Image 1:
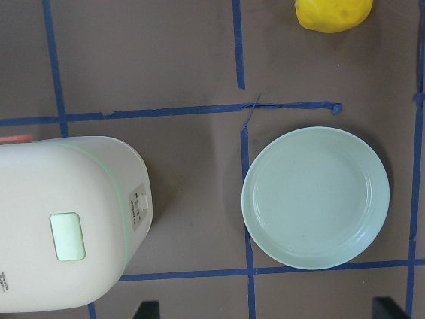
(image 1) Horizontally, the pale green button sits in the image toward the left.
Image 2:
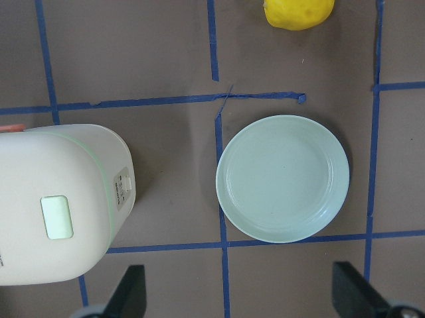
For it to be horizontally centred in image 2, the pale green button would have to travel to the right.
